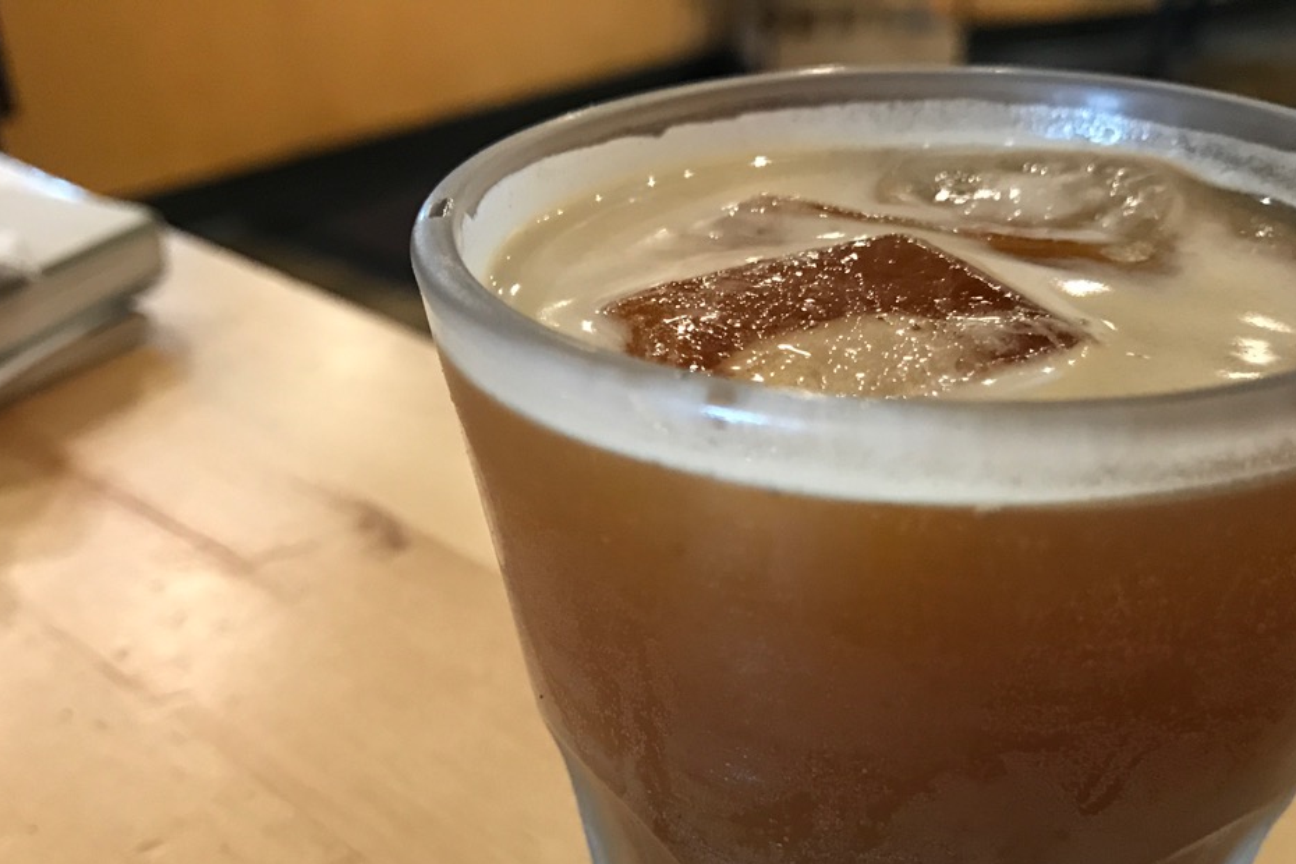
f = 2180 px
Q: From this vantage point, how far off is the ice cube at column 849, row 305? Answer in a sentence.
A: I'd estimate 20.1 cm.
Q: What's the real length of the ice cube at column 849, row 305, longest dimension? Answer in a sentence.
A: I'd guess 4.4 cm.
